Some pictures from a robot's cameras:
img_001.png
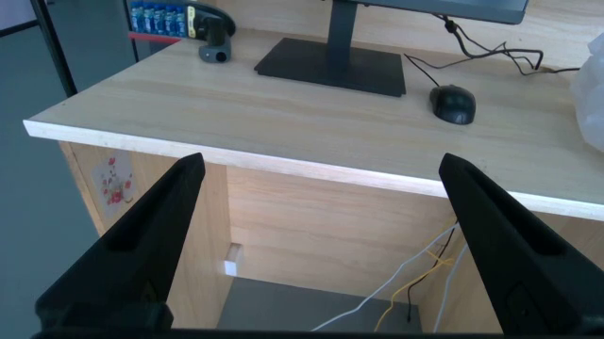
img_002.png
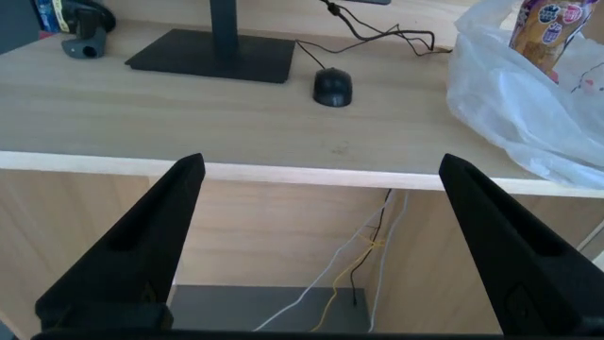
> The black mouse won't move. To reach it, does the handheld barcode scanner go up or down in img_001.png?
Down
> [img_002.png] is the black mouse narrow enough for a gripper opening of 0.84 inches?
Nope
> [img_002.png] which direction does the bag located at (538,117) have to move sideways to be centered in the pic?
Left
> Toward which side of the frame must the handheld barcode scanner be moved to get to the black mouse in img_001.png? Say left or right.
Right
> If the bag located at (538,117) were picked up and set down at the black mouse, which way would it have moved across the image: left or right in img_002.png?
Left
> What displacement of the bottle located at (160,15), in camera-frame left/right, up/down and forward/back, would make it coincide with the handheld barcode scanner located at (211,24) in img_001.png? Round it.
Right 21 inches, then down 21 inches, then back 38 inches
